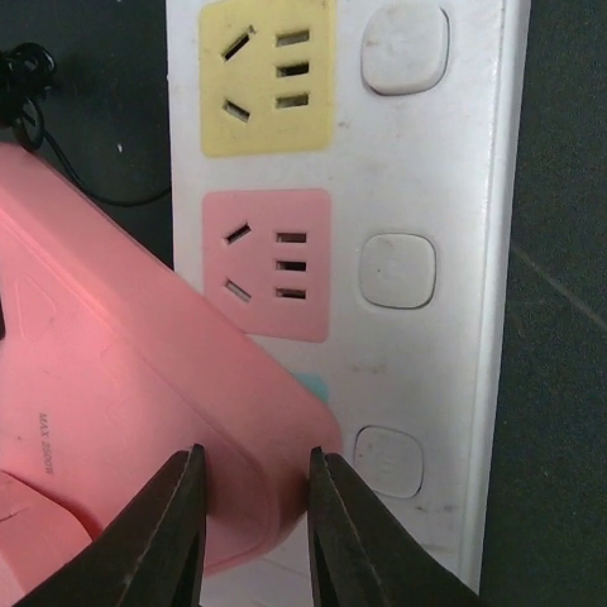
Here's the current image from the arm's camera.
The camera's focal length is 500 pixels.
Question: For the fingers to point straight at the pink adapter at [115, 372], how much horizontal and vertical travel is needed? Answer in cm. Number only. Count right and up as positive.
Answer: [-2.9, 1.6]

Question: how far do my fingers have to go to hit the socket at [267, 49], each way
Answer in cm. Number only. Use signs: + is right and up and forward.
Answer: [0.1, 7.5, 4.0]

Question: Tell me how much farther the gripper must advance to line up with the pink adapter at [115, 372]. Answer in cm. Number only.
Answer: 1.2

